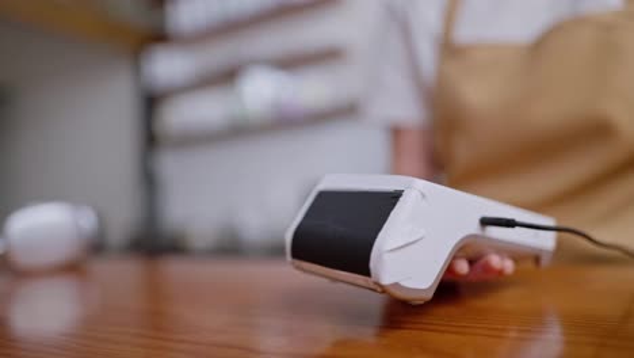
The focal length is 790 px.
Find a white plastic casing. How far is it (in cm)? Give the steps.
Position in the image: (427, 233)
Edges: (286, 236), (554, 233)
Span in the image = √((554 - 286)² + (236 - 233)²) = 268 px
Physical span ≈ 15.0 cm
Depth = focal length · physical span / span in the image = 790 · 15.0 / 268 = 44.2 cm
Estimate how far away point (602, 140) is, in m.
0.640
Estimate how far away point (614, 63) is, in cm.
64.1
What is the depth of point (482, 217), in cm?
46.1
